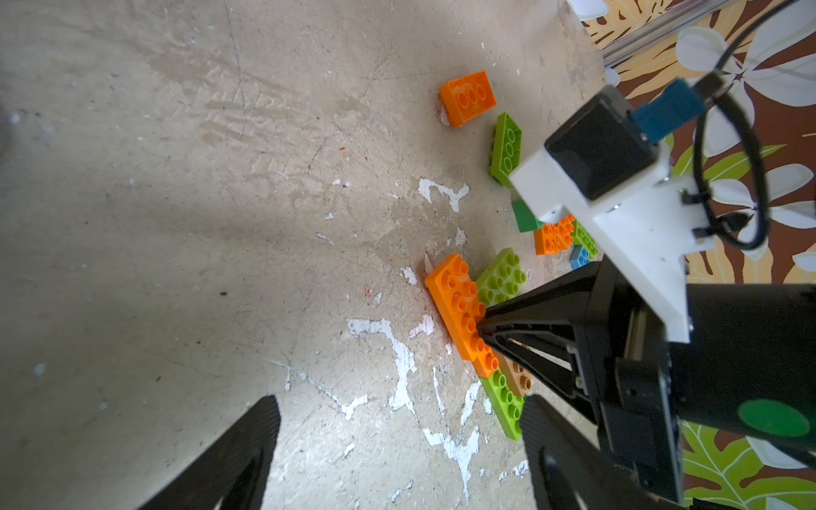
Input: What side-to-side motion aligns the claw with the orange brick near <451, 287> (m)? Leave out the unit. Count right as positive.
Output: +0.031
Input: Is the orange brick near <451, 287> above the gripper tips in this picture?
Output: yes
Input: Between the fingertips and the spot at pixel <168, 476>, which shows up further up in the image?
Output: the fingertips
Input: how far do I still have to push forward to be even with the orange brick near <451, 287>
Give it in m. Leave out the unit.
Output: 0.096
